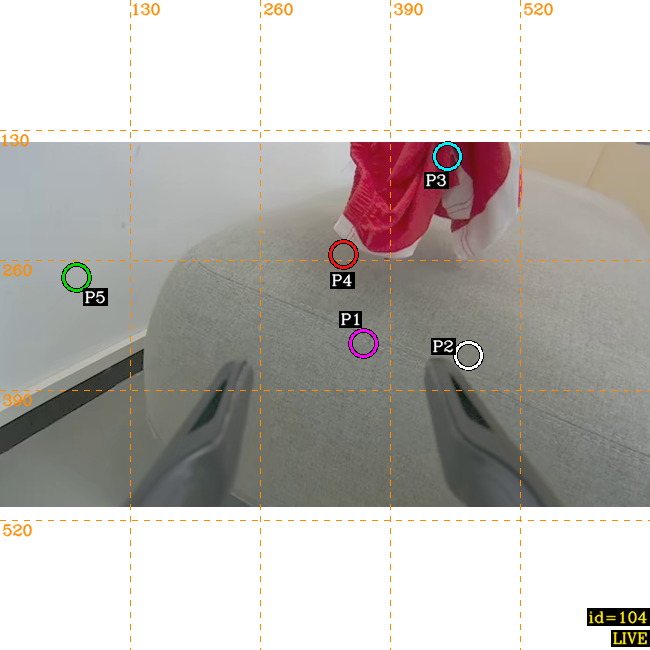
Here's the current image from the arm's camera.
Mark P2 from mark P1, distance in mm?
80
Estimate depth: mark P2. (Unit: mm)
321
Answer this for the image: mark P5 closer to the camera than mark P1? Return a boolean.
False
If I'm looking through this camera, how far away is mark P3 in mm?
317
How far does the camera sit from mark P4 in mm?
398
